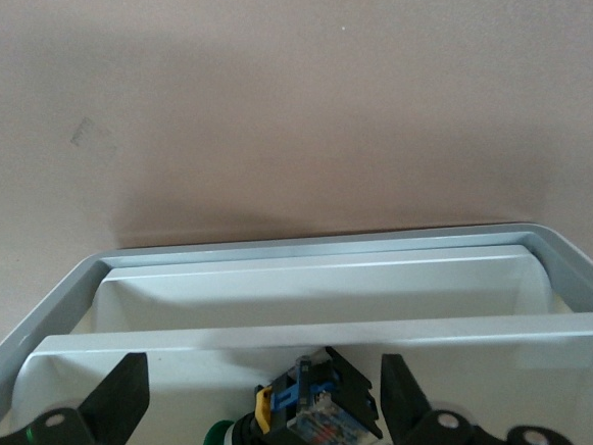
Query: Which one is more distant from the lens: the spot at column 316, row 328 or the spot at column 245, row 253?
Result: The spot at column 245, row 253.
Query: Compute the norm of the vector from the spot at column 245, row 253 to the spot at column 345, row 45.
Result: About 128mm.
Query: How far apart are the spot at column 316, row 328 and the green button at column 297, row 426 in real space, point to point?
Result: About 39mm.
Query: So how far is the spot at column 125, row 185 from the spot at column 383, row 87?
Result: About 161mm.
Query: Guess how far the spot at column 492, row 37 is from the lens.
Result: About 191mm.
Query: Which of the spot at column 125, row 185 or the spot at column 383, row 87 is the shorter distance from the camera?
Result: The spot at column 383, row 87.
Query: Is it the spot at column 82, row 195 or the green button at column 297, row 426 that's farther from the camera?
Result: The spot at column 82, row 195.
